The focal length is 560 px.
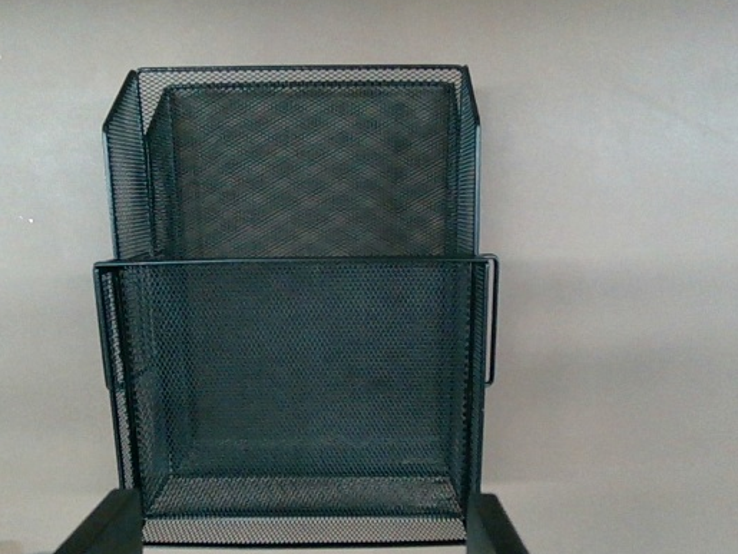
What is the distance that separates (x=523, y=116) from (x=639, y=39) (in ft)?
0.368

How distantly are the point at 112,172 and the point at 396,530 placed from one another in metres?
0.314

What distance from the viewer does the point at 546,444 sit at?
52.3cm

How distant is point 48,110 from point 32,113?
14mm

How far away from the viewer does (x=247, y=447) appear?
499 millimetres

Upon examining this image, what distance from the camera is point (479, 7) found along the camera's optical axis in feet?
1.540

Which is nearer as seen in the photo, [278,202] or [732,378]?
[278,202]

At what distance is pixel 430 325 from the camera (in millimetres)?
484

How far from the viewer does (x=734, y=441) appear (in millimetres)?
527

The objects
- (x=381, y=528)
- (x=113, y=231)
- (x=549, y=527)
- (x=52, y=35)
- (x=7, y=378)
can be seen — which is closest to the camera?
(x=113, y=231)

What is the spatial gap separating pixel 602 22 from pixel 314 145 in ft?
0.849

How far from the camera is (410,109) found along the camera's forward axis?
477 mm

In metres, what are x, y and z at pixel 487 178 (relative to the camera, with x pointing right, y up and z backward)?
(0.102, 0.085, -0.488)

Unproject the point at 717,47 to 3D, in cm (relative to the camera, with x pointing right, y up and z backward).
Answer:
(28.9, 19.0, -48.0)

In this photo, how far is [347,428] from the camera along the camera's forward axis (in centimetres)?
49.9

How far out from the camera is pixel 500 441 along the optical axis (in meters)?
0.521

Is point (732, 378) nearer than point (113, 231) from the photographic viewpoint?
No

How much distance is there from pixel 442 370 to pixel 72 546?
0.397 metres

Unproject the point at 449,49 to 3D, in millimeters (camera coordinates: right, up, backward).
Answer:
(66, 189, -473)

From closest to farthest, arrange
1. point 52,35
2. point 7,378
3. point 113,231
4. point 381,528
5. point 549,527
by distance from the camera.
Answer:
point 113,231, point 381,528, point 52,35, point 7,378, point 549,527

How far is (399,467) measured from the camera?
0.490 meters

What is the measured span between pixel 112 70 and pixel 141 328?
231 mm
